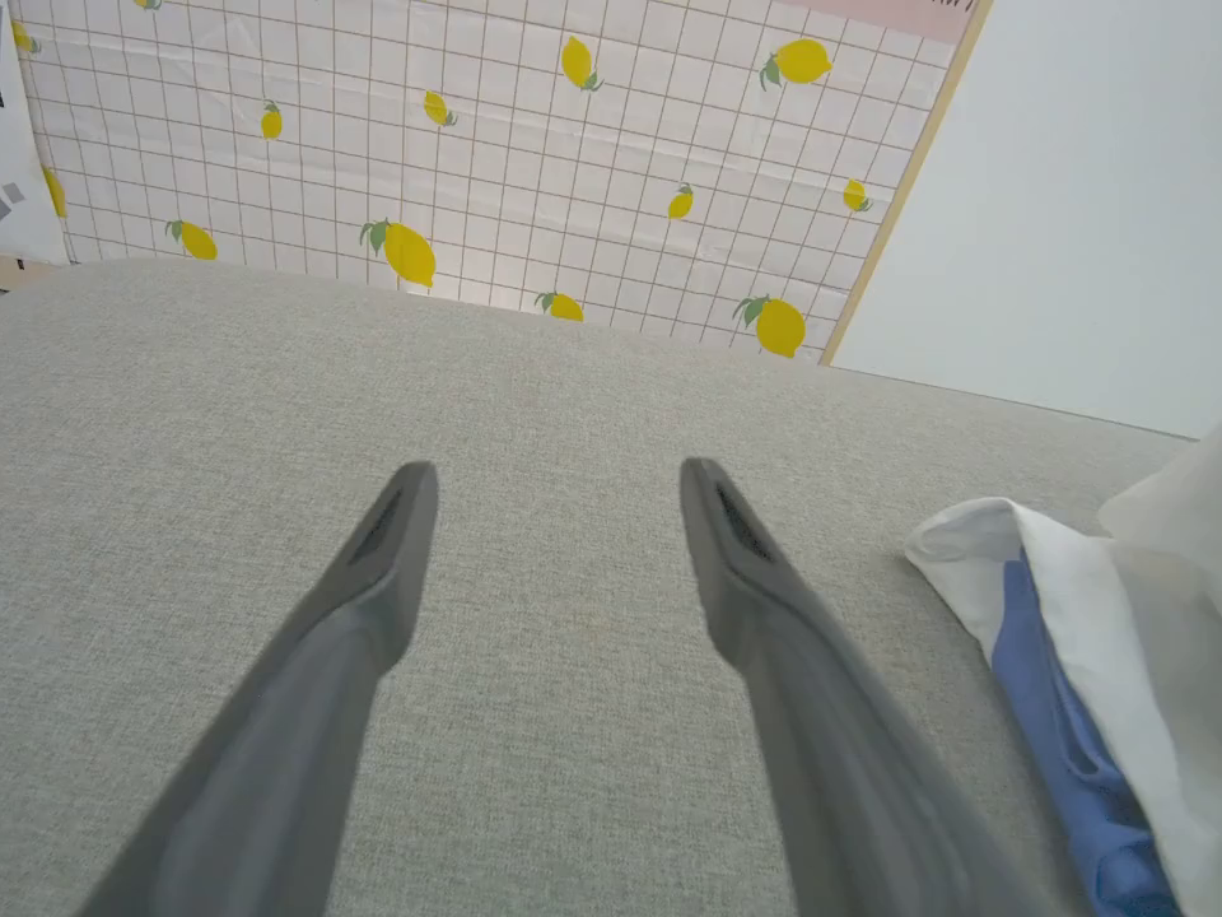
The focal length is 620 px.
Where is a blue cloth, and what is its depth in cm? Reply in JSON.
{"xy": [1113, 855], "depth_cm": 17.8}
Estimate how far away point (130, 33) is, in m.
0.834
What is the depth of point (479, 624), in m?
0.237
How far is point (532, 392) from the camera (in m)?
0.369
